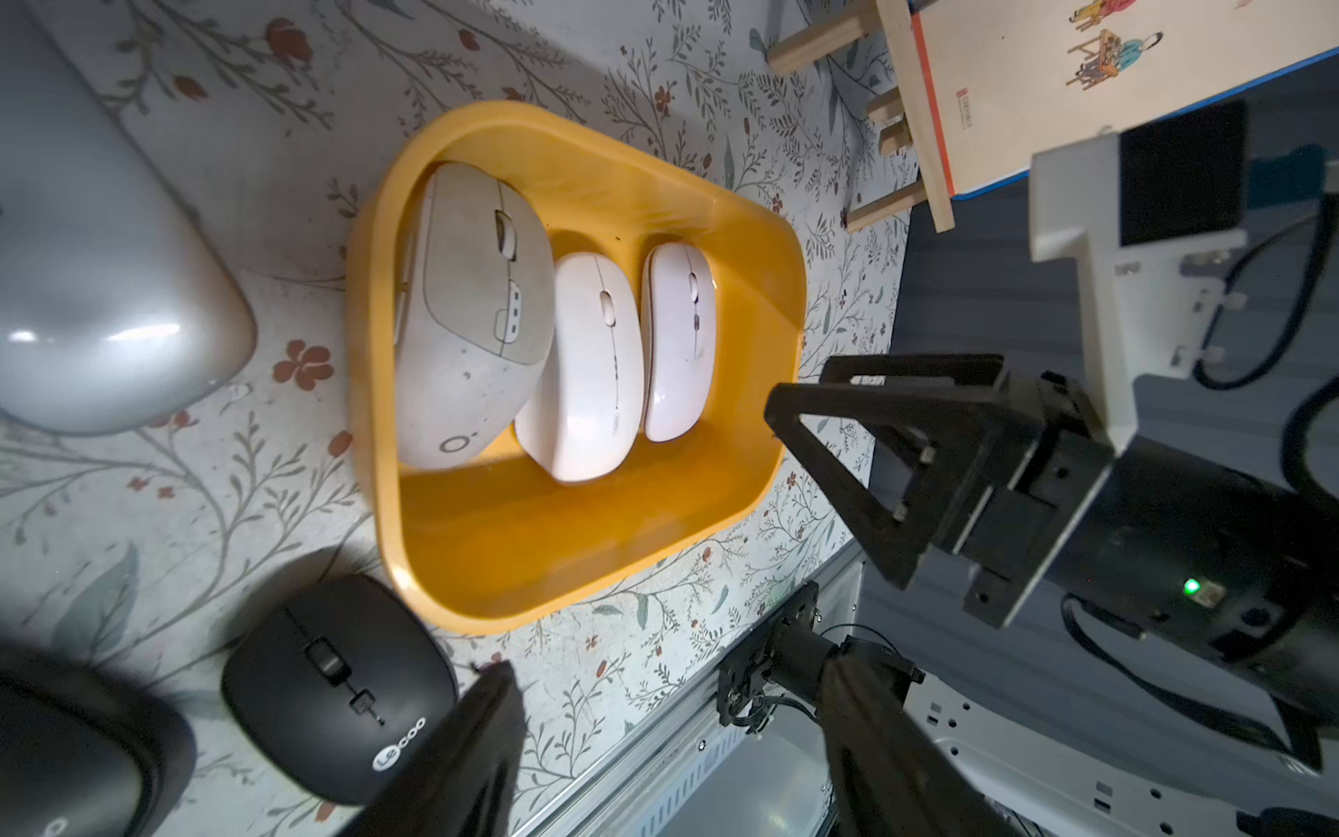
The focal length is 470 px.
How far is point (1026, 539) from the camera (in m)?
0.136
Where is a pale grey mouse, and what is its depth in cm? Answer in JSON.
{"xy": [127, 326], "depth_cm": 11.6}
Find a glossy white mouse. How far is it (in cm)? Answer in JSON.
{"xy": [579, 420], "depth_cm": 21.4}
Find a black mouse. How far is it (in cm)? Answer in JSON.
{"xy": [337, 678], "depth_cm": 16.8}
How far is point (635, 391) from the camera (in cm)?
23.6
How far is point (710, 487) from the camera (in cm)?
29.6
